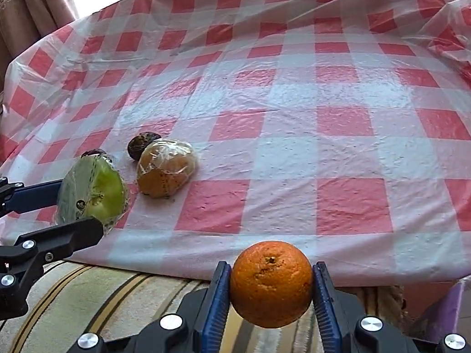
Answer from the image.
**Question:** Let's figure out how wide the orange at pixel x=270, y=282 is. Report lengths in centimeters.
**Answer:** My estimate is 3.2 cm.

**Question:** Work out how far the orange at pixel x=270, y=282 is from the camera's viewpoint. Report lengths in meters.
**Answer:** 0.102 m.

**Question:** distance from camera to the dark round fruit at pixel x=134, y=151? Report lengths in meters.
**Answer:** 0.277 m.

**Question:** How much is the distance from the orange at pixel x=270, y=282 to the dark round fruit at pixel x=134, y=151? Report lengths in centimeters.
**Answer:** Somewhere around 24.5 cm.

